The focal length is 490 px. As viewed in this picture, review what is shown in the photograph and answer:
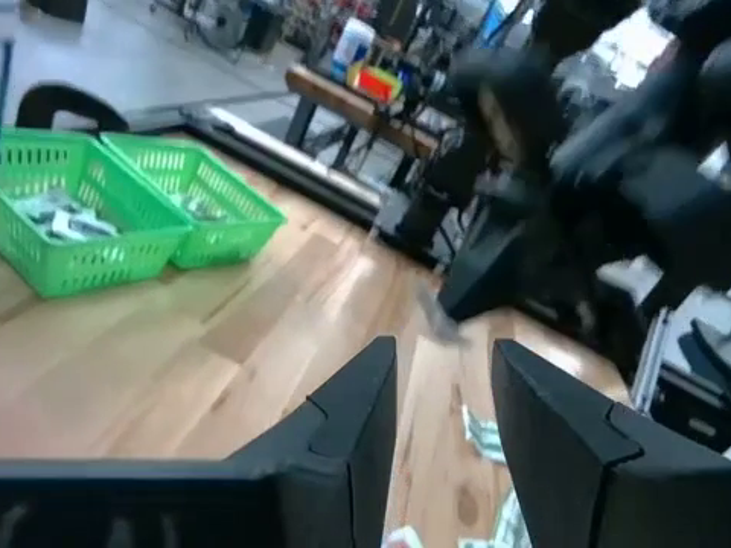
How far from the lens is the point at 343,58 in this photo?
197.4 centimetres

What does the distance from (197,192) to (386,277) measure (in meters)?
0.242

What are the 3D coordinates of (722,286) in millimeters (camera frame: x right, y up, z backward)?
(160, -6, -207)

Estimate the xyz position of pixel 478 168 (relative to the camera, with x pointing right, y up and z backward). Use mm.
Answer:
(153, 142, -653)

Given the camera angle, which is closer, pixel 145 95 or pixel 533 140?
pixel 533 140

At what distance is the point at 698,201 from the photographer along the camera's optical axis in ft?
0.665

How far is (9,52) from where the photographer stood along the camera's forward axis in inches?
10.95

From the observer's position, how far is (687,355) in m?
2.502

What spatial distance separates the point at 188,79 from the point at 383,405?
4484mm

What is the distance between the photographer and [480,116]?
0.239 meters

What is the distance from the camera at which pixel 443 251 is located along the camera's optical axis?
0.739 m

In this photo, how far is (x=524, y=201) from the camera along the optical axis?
0.785 ft

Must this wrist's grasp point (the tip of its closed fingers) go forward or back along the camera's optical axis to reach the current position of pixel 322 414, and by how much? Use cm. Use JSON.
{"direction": "back", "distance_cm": 3.9}

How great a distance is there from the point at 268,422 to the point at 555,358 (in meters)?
0.442

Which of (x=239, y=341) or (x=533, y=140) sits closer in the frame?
(x=533, y=140)

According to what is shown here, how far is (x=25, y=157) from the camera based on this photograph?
0.427 meters

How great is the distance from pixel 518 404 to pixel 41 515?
0.230ft

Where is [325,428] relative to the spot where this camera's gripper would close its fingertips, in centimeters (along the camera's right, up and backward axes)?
(-2.5, 0.0, 4.3)

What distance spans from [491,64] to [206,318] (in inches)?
11.81

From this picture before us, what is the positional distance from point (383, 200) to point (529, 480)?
78.1cm

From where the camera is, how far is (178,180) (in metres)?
0.560

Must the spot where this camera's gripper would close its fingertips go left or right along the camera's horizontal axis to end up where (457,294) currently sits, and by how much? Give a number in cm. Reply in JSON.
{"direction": "right", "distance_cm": 2.8}

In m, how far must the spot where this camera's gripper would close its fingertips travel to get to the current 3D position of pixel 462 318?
0.148

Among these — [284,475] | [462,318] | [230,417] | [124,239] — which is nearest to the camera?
[284,475]

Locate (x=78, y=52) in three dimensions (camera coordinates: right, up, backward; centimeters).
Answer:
(-193.5, 150.2, -350.8)

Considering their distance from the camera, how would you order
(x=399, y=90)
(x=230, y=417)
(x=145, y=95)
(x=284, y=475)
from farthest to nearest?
1. (x=145, y=95)
2. (x=399, y=90)
3. (x=230, y=417)
4. (x=284, y=475)

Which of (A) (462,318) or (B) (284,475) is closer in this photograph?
(B) (284,475)
